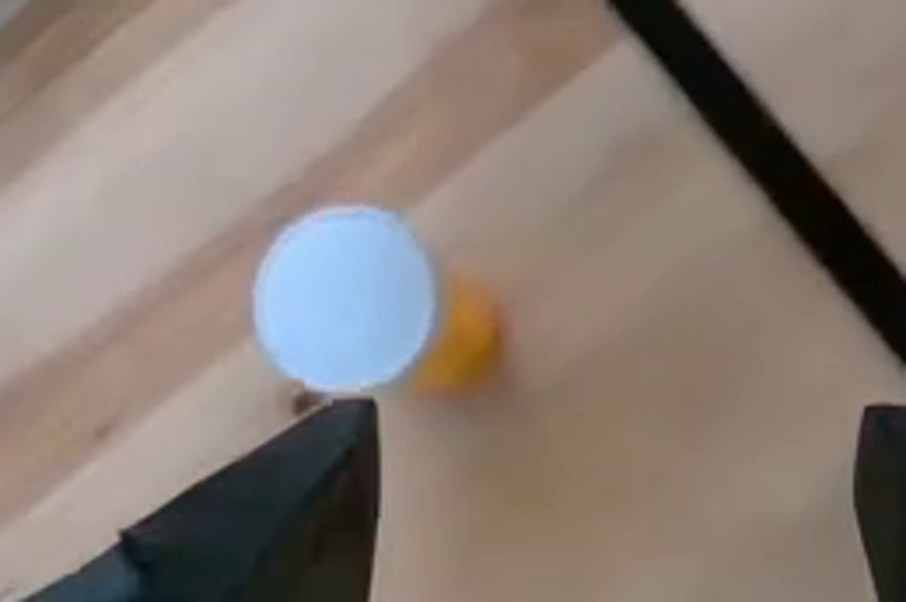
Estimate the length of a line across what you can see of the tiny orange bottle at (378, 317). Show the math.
Actual span ≈ 2.5 cm
Endpoints: (375, 207), (381, 388)
Span in the image = √((381 − 375)² + (388 − 207)²) = 181 px
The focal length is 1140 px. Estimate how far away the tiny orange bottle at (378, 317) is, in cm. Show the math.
Distance = focal length × actual span ÷ span in the image = 1140 × 2.5 ÷ 181 = 15.7 cm
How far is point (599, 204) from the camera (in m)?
0.22
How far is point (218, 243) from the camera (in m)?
0.23
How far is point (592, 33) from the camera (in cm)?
22.6
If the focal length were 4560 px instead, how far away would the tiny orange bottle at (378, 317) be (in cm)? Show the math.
Distance = focal length × actual span ÷ span in the image = 4560 × 2.5 ÷ 181 = 63.0 cm
